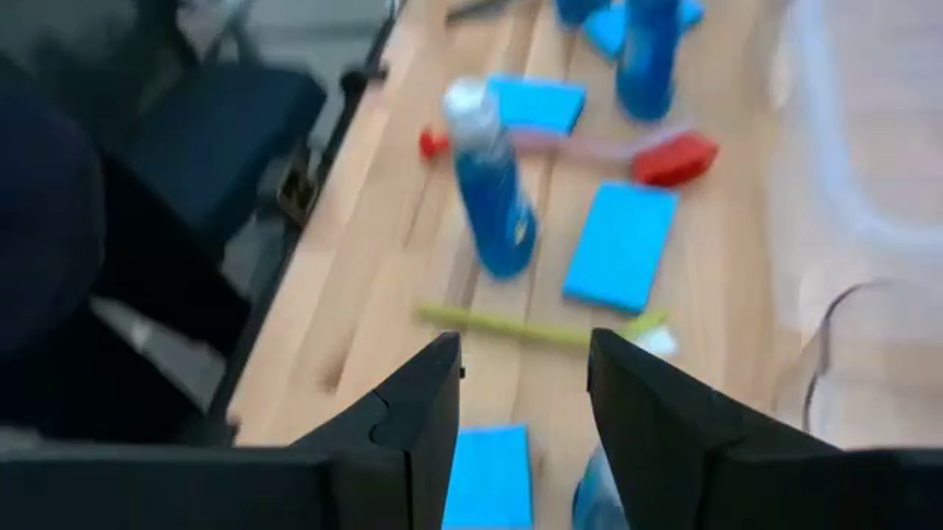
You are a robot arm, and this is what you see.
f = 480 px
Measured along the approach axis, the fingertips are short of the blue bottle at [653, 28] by 0.321 m.
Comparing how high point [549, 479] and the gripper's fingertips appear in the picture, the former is lower.
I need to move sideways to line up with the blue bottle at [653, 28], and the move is 0.131 m to the right.
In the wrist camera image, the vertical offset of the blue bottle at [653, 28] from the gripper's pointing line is 0.102 m up.
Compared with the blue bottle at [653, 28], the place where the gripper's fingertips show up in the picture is lower.
